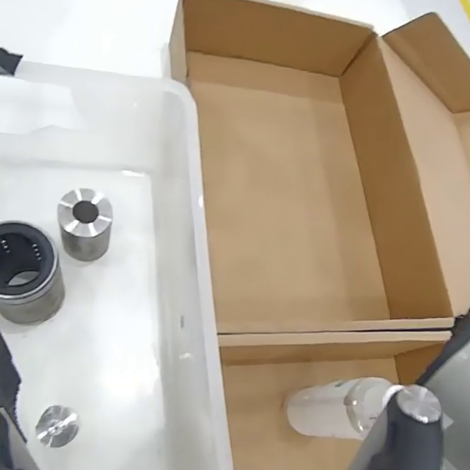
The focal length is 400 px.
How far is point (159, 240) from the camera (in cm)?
34.0
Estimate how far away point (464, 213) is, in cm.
42.5
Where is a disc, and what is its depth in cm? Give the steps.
Position in the image: (54, 423)
Opposite edges: (36, 426), (78, 426)
Size in pixels = 78 - 36 = 42 px
Real size ~ 2.5 cm
Depth = focal length * real size / size in pixels = 400 * 2.5 / 42 = 23.8 cm
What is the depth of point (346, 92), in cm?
44.9
